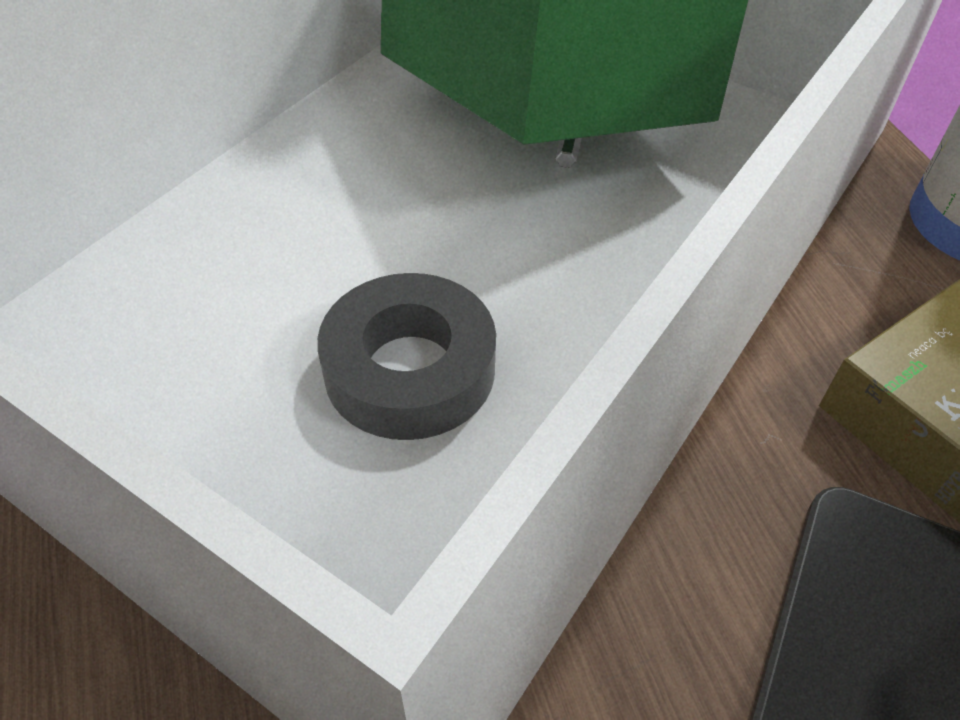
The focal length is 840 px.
From the camera's viewpoint, the closer of the surface at (x=582, y=291) and the surface at (x=815, y=469) is the surface at (x=815, y=469).
The difference in camera distance, the surface at (x=897, y=202) minus the surface at (x=505, y=60), is 64 millimetres.
The surface at (x=475, y=453) and the surface at (x=815, y=469) are 119 millimetres apart.
In camera coordinates, the surface at (x=475, y=453) has a depth of 292 millimetres.
The depth of the surface at (x=197, y=388) is 309 millimetres.
The range from the camera to the surface at (x=201, y=265) is 350 millimetres.
